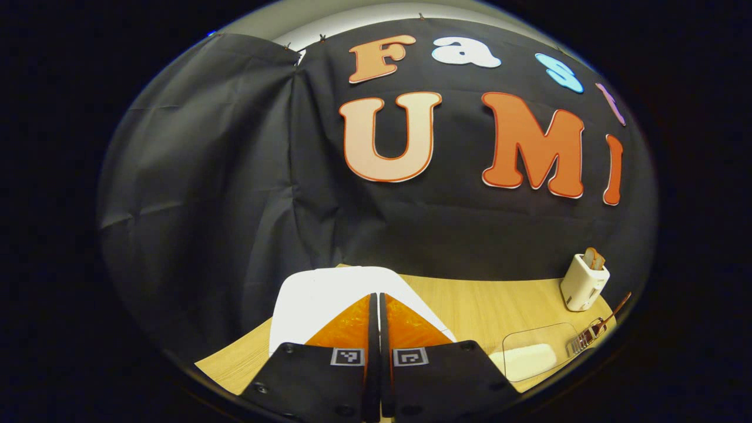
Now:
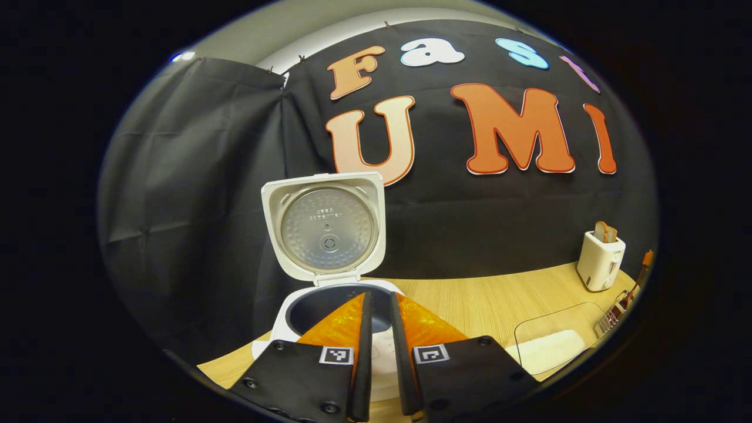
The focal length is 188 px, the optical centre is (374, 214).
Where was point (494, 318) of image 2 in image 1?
[481, 323]
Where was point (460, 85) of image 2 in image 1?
[492, 92]
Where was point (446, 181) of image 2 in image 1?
[458, 187]
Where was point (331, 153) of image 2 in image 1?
[341, 138]
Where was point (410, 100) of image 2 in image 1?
[437, 97]
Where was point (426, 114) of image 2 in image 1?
[451, 116]
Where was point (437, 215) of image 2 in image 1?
[443, 219]
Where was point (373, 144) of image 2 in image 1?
[390, 136]
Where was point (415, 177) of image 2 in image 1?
[428, 177]
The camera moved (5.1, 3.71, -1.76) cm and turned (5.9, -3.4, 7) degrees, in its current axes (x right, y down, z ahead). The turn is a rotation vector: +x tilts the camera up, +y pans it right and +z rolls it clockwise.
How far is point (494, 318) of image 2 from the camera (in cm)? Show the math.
In image 1: (481, 323)
Lens distortion: too large to triangulate
Depth ≈ 34.1 cm
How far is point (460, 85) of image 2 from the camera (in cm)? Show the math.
In image 1: (492, 92)
Lens distortion: too large to triangulate
Depth ≈ 37.5 cm
